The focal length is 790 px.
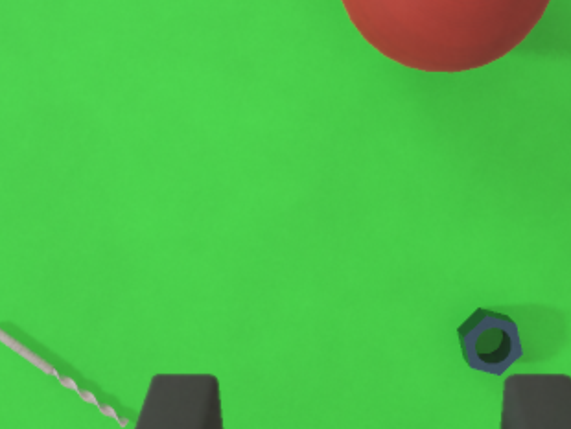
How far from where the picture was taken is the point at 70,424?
11.30 inches

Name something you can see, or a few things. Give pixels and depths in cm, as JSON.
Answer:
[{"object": "nut", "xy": [498, 356], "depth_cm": 28.3}]

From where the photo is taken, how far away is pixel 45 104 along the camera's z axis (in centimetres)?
26.8

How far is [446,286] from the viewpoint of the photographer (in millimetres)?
284

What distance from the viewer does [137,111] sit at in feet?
0.88

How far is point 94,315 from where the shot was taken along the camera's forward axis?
28.1 cm

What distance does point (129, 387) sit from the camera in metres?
0.29

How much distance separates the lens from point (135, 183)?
273 millimetres

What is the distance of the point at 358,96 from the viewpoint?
271 mm

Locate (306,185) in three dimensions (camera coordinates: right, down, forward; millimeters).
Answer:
(7, -10, 276)
